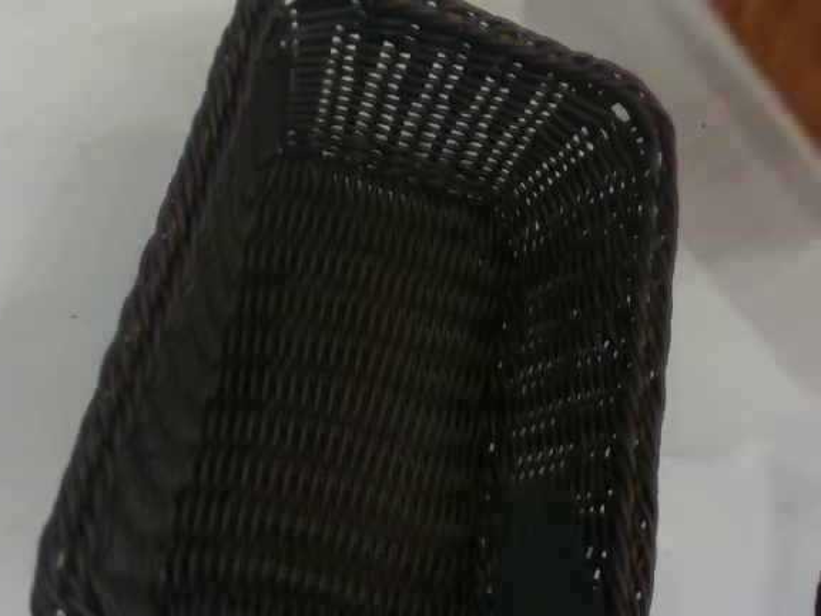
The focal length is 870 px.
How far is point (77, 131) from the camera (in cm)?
44.0
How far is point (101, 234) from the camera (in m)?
0.422
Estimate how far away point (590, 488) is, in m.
0.343
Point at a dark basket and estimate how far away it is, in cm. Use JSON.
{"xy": [379, 371], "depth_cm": 41.1}
